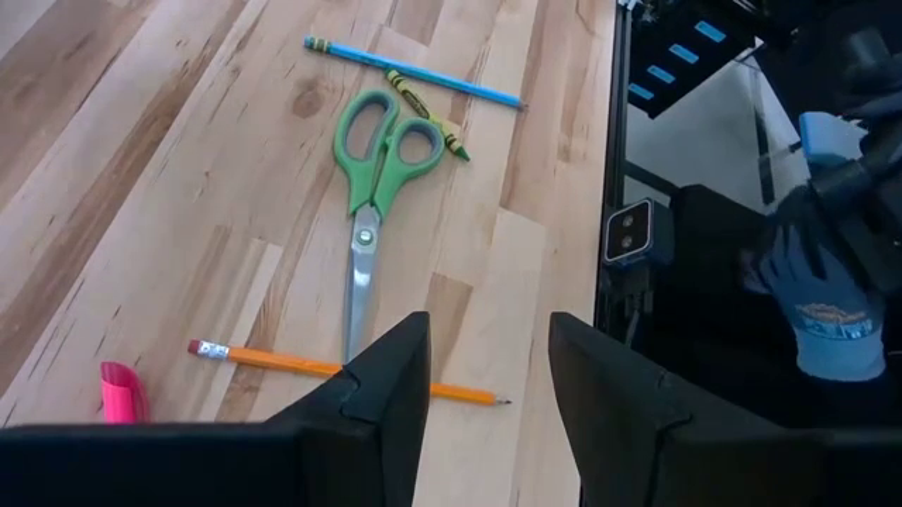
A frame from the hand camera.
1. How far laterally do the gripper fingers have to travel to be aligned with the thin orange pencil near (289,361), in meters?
0.102 meters left
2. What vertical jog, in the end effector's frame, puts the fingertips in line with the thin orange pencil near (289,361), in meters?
0.085 meters down
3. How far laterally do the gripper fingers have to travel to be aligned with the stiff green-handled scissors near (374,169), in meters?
0.066 meters left
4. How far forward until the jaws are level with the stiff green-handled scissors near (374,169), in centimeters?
~21.7 centimeters
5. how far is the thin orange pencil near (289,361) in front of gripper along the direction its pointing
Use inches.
~4.8 inches
